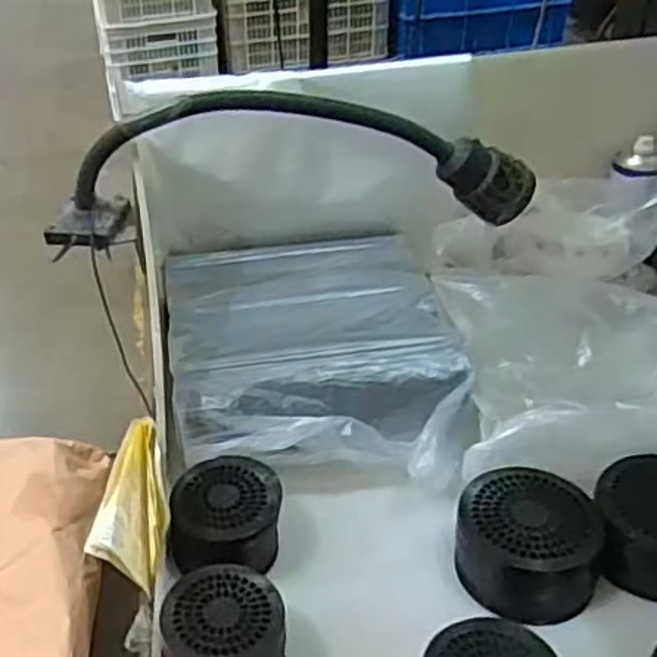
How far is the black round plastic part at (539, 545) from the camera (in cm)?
74.6
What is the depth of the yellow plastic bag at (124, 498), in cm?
74.5
